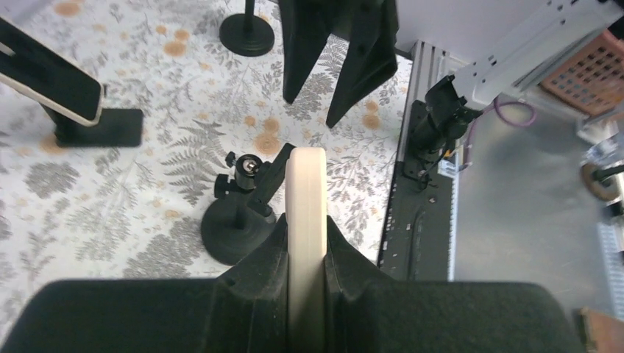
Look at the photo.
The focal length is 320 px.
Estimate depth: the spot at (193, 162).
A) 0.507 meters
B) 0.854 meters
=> A
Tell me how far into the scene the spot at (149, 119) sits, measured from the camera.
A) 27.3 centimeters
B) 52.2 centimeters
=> B
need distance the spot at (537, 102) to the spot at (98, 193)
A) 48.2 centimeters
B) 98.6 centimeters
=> B
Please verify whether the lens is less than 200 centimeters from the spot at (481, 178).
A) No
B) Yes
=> B
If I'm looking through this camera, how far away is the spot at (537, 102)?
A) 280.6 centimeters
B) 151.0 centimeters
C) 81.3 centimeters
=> C
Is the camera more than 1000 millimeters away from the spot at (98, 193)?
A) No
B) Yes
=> A
